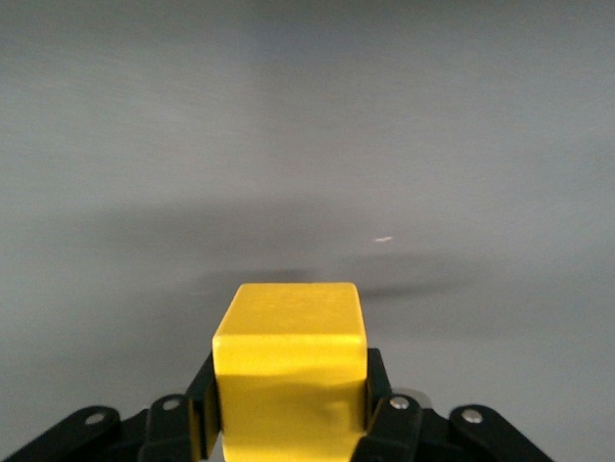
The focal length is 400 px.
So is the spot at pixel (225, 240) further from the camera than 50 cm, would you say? No
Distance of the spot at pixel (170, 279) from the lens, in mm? The depth is 253 mm.
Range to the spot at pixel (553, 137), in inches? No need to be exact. I'd say 9 in.
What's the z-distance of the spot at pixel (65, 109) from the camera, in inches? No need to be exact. Around 9 in.
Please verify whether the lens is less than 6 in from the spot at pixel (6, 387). No
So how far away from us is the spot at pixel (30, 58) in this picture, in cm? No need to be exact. I'd say 22 cm.
